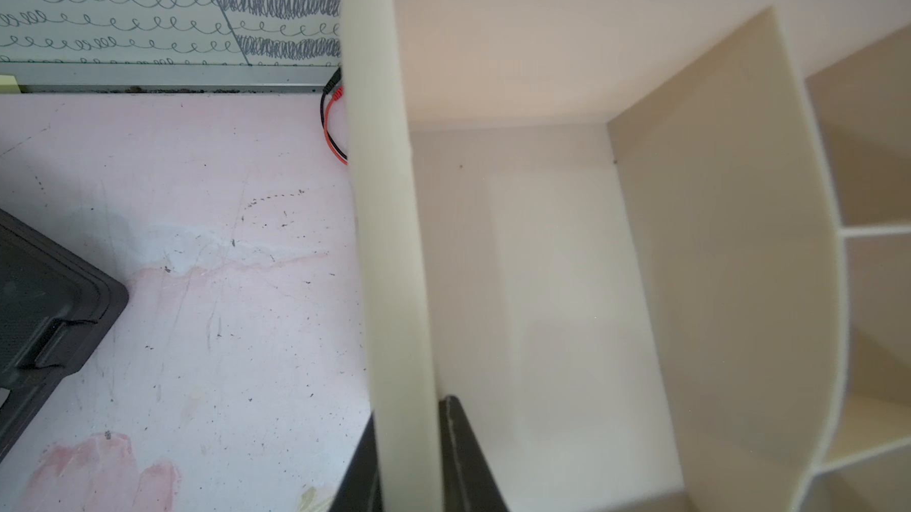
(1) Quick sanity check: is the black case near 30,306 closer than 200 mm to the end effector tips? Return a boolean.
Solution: false
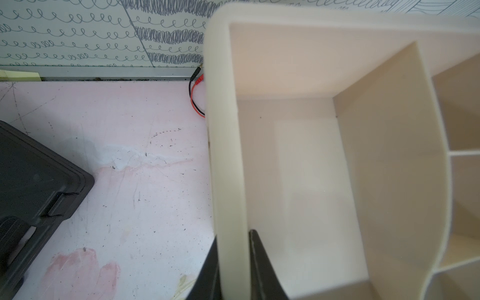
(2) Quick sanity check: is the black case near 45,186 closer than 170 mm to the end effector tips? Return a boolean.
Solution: false
